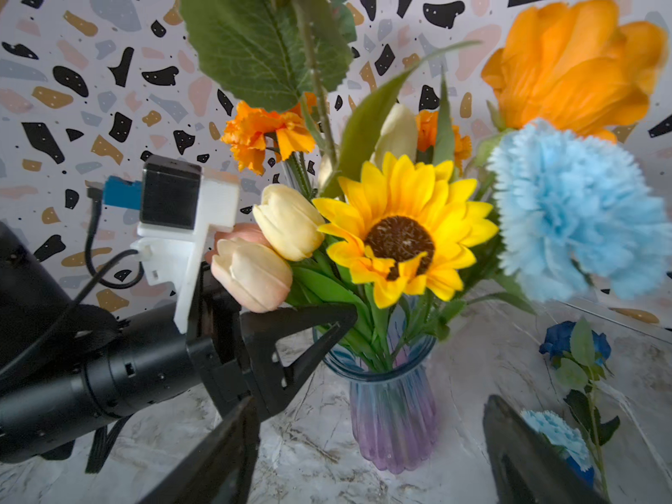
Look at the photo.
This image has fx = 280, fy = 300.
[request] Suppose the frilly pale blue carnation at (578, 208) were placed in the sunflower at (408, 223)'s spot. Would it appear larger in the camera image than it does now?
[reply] no
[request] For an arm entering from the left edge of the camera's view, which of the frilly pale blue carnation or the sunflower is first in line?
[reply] the sunflower
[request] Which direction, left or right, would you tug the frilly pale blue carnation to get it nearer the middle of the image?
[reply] left
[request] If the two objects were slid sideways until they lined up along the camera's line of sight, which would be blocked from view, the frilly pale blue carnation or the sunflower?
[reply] the sunflower
